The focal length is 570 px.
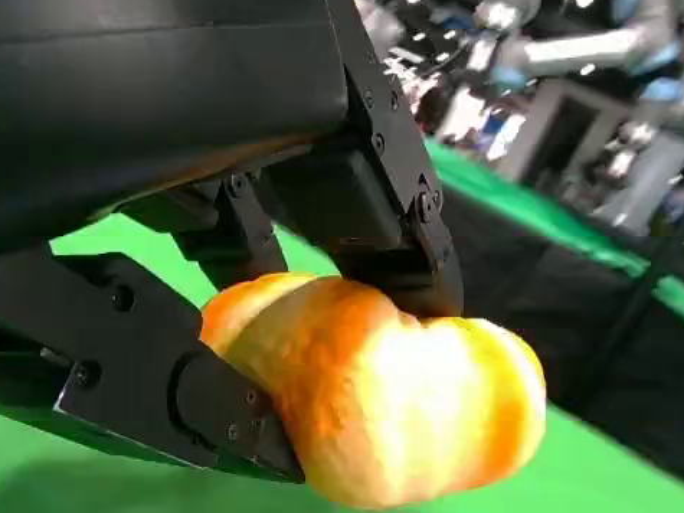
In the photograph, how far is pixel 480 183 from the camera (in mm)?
920

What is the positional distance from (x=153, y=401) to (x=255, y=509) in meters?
0.124

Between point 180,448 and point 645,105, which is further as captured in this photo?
point 645,105

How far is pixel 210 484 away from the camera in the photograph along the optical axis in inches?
7.78

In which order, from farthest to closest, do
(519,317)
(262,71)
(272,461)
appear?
(519,317)
(272,461)
(262,71)

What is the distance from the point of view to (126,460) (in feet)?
0.631

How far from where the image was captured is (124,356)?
0.087m

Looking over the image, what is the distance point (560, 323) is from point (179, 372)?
0.736 m

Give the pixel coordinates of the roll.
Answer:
(388,389)

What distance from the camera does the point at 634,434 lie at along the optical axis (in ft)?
2.312

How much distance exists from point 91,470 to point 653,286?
0.669 m

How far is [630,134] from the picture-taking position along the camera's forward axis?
4.285ft

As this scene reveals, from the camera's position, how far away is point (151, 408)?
0.295 ft

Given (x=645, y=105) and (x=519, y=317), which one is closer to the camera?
(x=519, y=317)

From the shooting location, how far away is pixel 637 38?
1.463 meters

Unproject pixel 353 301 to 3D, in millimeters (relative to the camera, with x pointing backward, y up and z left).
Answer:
(-131, -11, -3)

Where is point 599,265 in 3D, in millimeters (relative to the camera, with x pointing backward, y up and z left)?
(-726, -12, -335)

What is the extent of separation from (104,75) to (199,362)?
2.13 inches
